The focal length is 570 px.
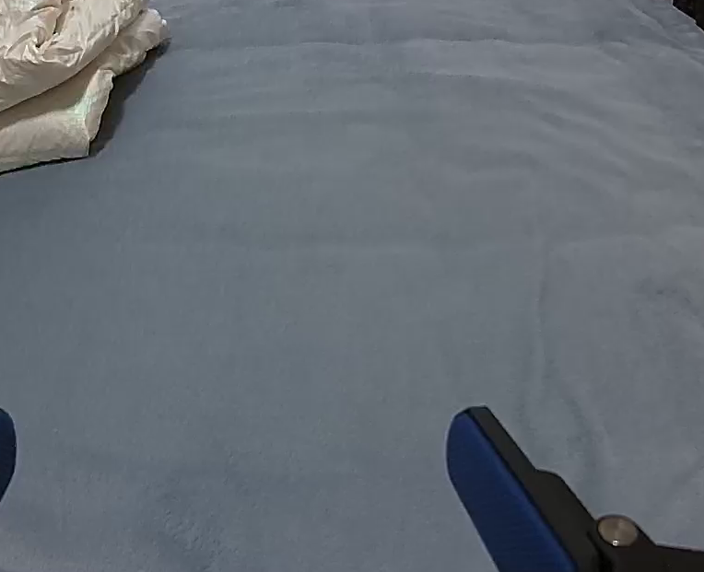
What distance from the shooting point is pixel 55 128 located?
1.153 ft

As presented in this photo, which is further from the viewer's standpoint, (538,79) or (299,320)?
(538,79)

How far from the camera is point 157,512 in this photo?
0.20 meters

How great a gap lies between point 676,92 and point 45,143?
48.4cm

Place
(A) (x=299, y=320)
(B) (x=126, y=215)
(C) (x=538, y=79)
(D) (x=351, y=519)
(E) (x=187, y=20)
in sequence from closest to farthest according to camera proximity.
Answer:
1. (D) (x=351, y=519)
2. (A) (x=299, y=320)
3. (B) (x=126, y=215)
4. (C) (x=538, y=79)
5. (E) (x=187, y=20)

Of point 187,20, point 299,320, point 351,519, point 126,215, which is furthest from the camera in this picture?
point 187,20

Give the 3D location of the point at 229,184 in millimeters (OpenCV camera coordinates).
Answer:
(-72, -61, 329)

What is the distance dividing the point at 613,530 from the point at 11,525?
0.716 ft

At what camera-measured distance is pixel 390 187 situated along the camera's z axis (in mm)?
318

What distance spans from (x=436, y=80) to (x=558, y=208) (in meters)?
0.15

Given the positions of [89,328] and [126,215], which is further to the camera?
[126,215]

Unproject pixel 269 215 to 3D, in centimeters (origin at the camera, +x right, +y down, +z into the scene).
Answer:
(-4.5, -3.9, 30.8)

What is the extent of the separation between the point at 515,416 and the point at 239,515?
0.11 m

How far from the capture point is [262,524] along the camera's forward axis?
0.19 metres

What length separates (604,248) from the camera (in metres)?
0.28

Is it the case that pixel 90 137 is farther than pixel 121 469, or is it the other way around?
pixel 90 137

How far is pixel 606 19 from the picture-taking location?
463 mm

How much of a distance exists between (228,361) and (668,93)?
1.237 feet

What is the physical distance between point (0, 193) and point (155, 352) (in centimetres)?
21.3

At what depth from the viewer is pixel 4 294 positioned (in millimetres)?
279

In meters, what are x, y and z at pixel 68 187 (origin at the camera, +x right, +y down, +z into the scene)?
(-0.189, -0.066, 0.343)

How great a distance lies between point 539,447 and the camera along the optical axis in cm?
20.7

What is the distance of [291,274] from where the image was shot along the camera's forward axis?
0.911 feet
